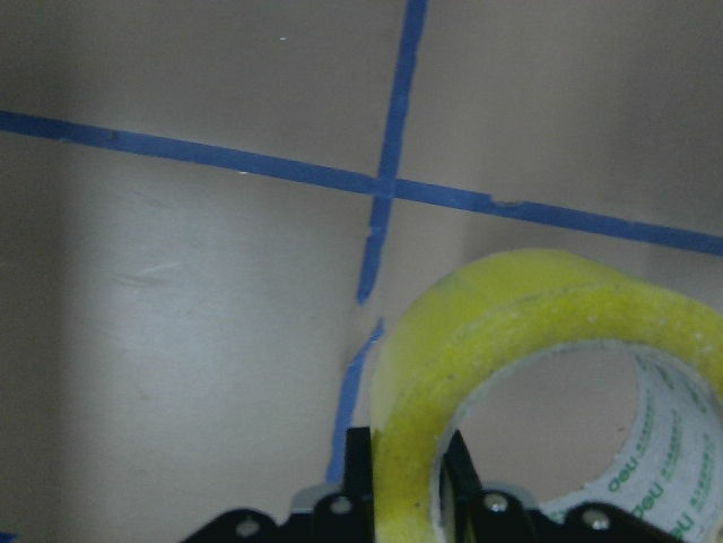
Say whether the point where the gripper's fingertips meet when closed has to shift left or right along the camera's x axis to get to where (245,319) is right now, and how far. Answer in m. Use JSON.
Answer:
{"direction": "left", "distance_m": 0.074}

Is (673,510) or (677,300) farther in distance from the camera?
(673,510)

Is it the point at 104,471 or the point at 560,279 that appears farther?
the point at 104,471

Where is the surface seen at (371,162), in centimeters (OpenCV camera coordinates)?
(0.4, -5.5, 26.3)

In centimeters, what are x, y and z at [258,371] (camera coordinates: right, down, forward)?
(-5.7, 5.3, 28.4)

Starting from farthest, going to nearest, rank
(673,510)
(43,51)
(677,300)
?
(43,51) > (673,510) > (677,300)

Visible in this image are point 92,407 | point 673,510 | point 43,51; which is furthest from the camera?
point 92,407

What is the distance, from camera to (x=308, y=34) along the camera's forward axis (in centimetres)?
25.2

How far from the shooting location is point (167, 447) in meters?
0.29

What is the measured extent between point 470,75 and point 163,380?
22.5 cm

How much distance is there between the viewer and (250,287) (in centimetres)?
27.6

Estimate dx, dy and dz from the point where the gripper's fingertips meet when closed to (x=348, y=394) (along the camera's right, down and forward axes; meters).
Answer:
(-0.020, 0.008, 0.126)

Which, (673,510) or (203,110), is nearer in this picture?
(673,510)

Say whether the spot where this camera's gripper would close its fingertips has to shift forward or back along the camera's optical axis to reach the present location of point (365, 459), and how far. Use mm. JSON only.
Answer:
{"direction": "back", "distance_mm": 22}

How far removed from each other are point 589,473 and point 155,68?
0.31 meters

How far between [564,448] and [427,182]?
0.546 ft

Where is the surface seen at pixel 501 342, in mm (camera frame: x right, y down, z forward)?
(33, 17, 127)

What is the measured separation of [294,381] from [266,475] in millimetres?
59

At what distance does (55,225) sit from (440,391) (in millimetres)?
232

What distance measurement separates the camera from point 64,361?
0.931 ft

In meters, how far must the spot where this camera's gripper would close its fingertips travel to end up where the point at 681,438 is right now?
0.09

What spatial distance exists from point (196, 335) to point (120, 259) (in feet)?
0.18

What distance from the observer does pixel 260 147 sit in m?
0.26

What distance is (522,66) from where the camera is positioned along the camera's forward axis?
25.4 cm

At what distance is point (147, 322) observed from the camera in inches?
11.00

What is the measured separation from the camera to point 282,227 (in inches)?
10.61

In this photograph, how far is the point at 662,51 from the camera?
0.25 metres
